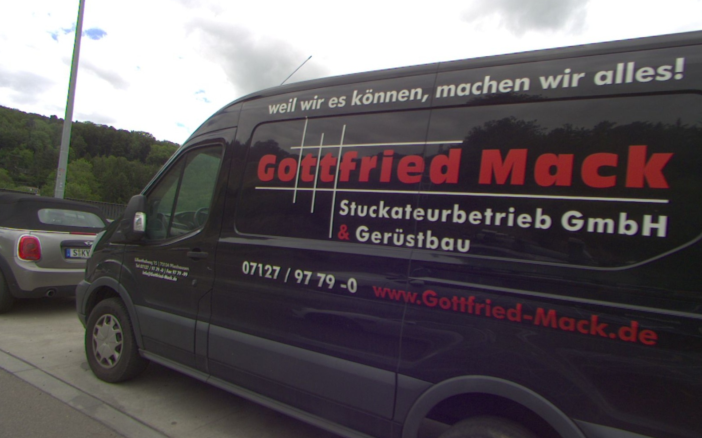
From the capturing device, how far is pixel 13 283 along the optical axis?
527 cm

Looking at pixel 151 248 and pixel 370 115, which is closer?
pixel 370 115

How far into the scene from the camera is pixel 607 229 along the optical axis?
180cm

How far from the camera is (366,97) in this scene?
257 centimetres

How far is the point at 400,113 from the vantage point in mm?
2446

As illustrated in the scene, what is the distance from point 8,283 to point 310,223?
4.64 meters

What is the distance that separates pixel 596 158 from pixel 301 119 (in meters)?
1.71

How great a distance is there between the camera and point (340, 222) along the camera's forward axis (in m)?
2.55

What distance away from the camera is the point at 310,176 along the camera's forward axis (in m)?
2.71

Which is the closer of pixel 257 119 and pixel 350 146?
pixel 350 146

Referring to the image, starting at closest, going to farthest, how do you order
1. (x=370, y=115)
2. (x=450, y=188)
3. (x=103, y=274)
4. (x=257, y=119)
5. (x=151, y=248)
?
(x=450, y=188)
(x=370, y=115)
(x=257, y=119)
(x=151, y=248)
(x=103, y=274)

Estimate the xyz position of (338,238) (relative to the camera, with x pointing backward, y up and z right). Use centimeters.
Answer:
(-249, -11, -7)

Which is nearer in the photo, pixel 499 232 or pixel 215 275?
pixel 499 232

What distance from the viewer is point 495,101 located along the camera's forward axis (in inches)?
83.6

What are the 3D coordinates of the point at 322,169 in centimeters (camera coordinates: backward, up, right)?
(-257, 28, -17)

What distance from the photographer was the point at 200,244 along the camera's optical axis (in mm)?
3130

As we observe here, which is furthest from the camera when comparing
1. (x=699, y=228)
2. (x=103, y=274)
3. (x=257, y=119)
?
(x=103, y=274)

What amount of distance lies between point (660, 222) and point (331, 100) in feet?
5.95

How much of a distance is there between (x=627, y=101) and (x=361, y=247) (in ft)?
4.58

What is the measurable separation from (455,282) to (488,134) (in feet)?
2.33

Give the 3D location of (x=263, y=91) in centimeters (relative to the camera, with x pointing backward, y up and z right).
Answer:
(-298, 82, -58)

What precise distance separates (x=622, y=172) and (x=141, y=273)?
334cm

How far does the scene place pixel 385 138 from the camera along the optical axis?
239 centimetres
